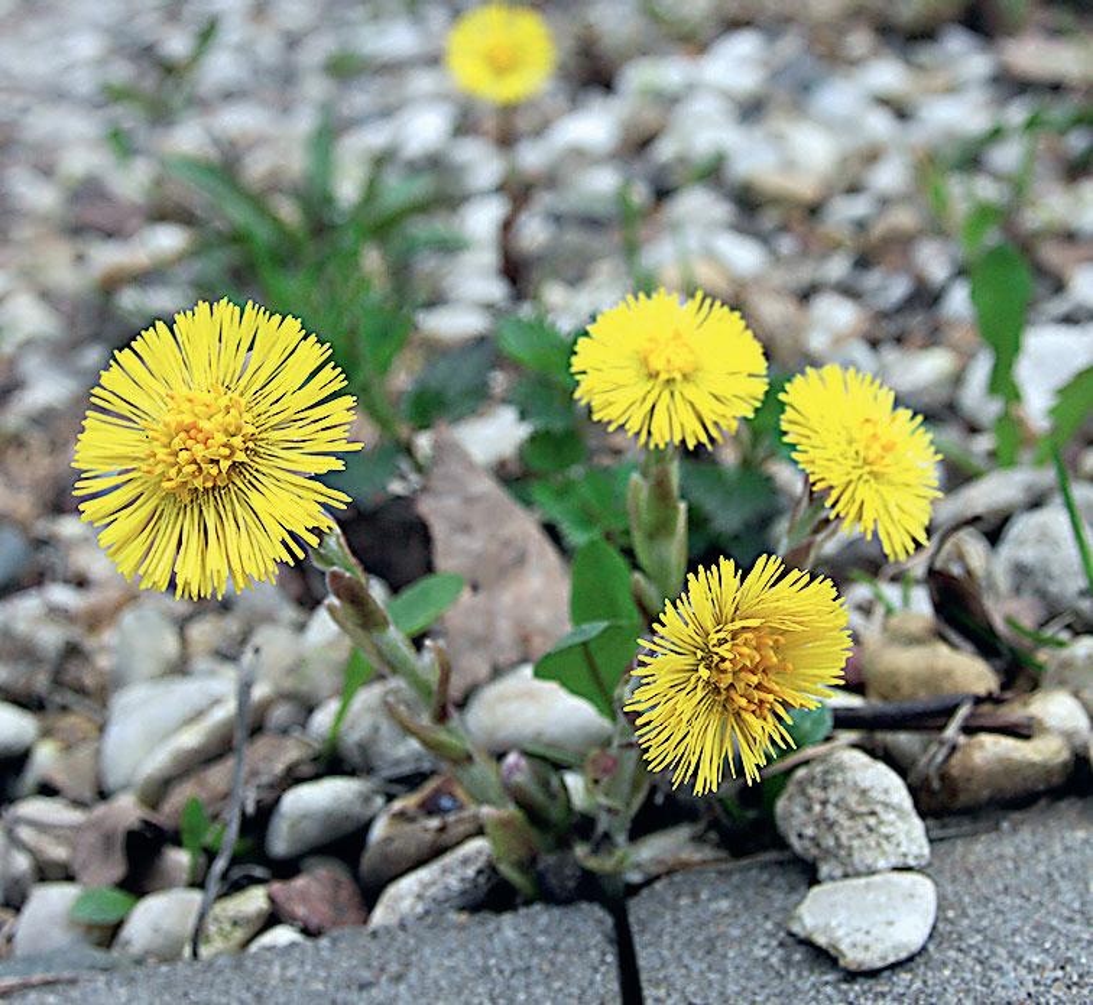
How far from the camera would you say the green leaf near 1002,311 is?
34.4 centimeters
Looking at the picture, what's the actual width of the yellow flower near 211,448?
3.3 centimeters
Measure the width of the small rock fragment near 850,817 from the image.
1.9 centimeters
